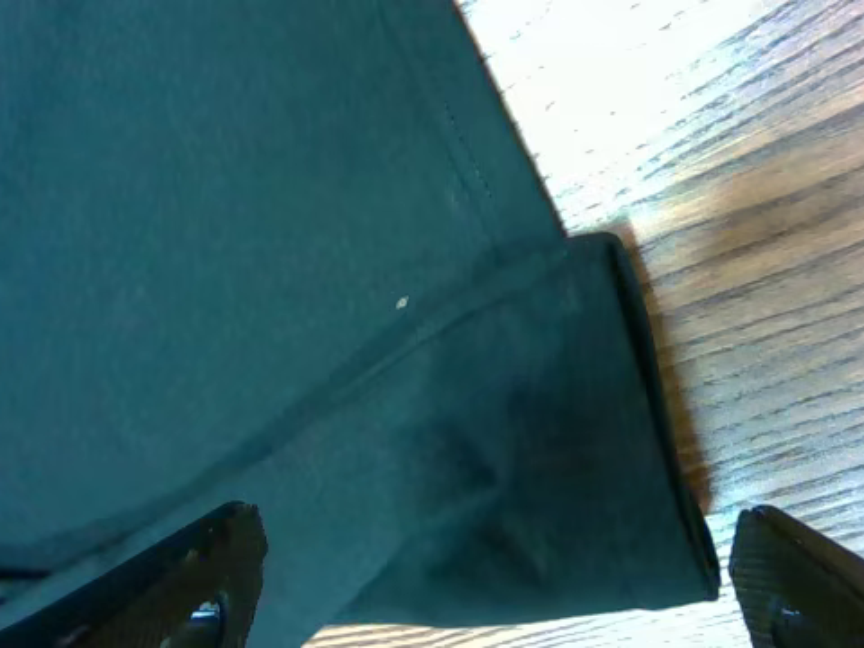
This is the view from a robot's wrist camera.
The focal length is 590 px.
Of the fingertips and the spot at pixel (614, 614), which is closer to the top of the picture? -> the fingertips
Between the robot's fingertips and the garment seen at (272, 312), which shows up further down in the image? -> the robot's fingertips
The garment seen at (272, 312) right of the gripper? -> no
